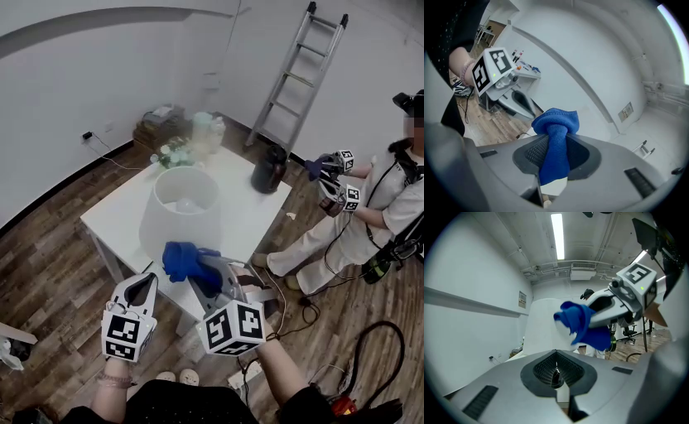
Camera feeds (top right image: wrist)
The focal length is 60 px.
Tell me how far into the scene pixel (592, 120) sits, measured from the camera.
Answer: 1.66 metres
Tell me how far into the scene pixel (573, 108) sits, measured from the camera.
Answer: 1.68 metres
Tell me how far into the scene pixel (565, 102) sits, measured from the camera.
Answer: 1.68 metres
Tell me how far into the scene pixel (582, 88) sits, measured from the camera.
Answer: 1.51 metres
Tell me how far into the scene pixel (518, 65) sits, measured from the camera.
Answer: 1.00 metres
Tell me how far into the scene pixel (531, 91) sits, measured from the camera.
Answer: 1.78 metres
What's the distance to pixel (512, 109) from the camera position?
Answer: 0.12 metres
